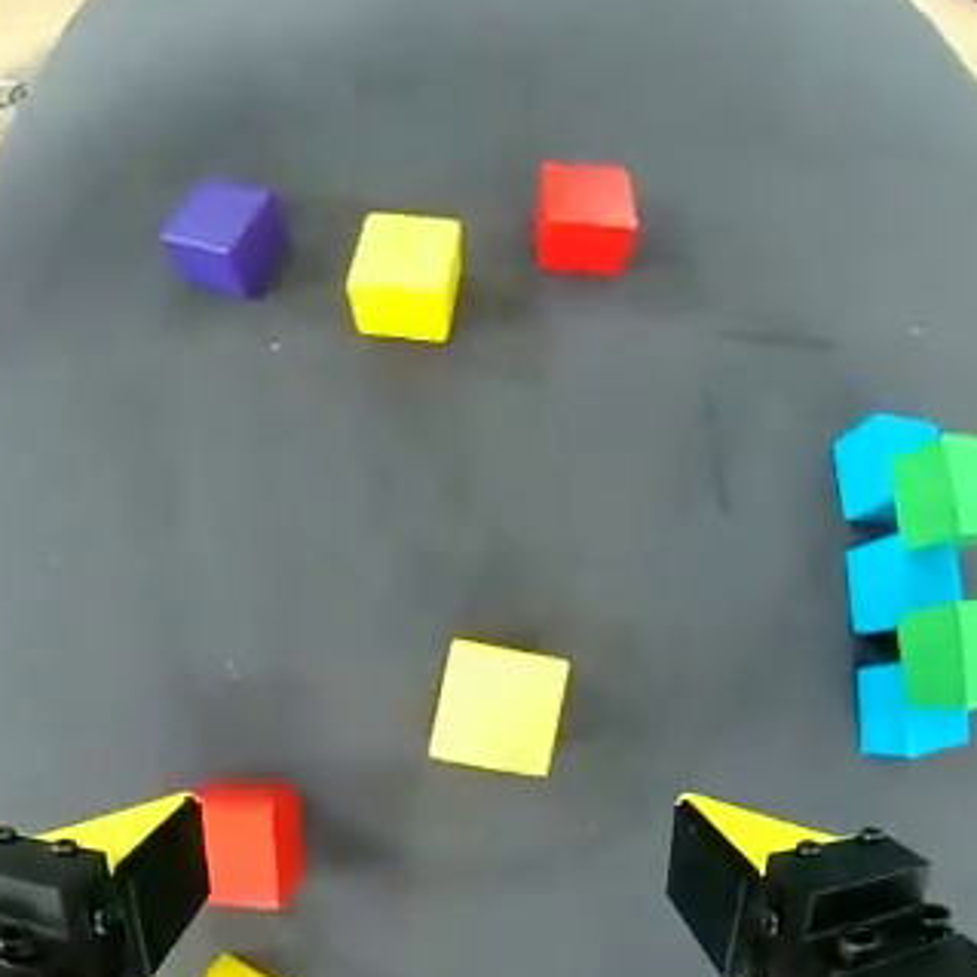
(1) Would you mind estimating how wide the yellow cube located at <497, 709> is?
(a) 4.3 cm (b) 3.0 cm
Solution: b
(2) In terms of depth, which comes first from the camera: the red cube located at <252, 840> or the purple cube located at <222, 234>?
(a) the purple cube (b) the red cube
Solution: b
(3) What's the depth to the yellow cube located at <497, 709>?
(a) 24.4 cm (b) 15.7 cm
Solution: b
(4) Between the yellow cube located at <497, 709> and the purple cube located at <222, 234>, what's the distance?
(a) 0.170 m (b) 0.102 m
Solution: a
